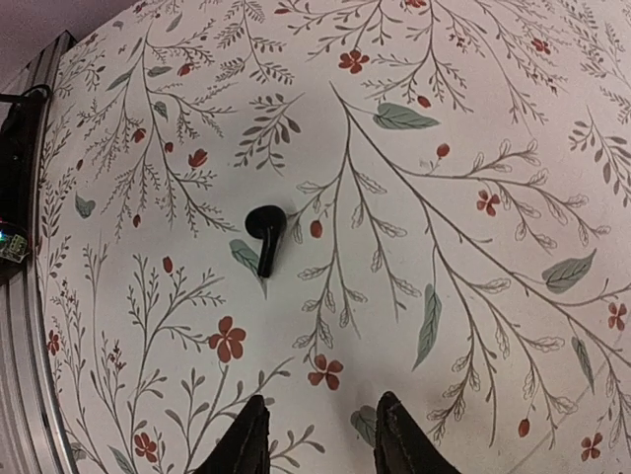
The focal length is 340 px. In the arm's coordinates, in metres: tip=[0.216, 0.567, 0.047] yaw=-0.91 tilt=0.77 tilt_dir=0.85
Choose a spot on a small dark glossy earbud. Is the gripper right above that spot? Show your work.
Small dark glossy earbud: at (266, 222)
Spot straight below the gripper: (337, 390)
Error right in the picture: about -0.028 m
Error up in the picture: about 0.073 m
Picture right, in the arm's axes = (cos(yaw), sin(yaw)) = (cos(-0.91), sin(-0.91)) = (0.614, -0.790)
Picture up, in the arm's axes = (-sin(yaw), cos(yaw)) = (0.790, 0.614)
Move = error right * picture right + error up * picture up = -0.028 * (0.614, -0.790) + 0.073 * (0.790, 0.614) = (0.040, 0.067) m
Target = tip + move = (0.216, 0.567) + (0.040, 0.067) = (0.256, 0.634) m
Distance to move = sqrt(0.040^2 + 0.067^2) = 0.078 m
Lined up (within 0.02 m)? 0.078 >= 0.02, so no
